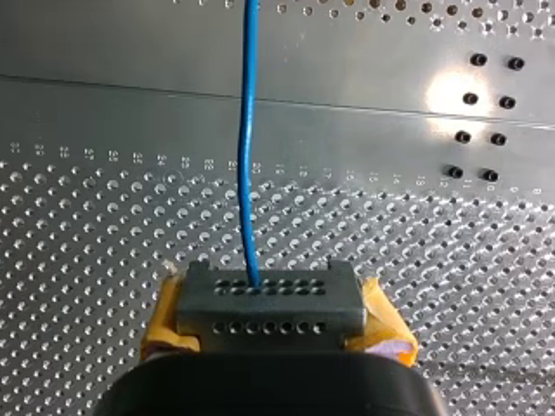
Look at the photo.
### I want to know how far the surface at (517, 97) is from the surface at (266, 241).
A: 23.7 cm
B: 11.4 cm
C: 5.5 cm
A

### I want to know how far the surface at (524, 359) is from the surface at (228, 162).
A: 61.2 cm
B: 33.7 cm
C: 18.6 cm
B

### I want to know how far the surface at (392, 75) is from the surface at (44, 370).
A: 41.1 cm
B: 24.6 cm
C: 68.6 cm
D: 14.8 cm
A

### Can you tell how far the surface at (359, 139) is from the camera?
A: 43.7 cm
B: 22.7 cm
A

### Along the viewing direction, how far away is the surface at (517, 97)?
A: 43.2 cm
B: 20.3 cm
A

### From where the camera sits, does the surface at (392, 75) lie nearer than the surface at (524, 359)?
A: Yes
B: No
A

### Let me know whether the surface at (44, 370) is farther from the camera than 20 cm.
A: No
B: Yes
B

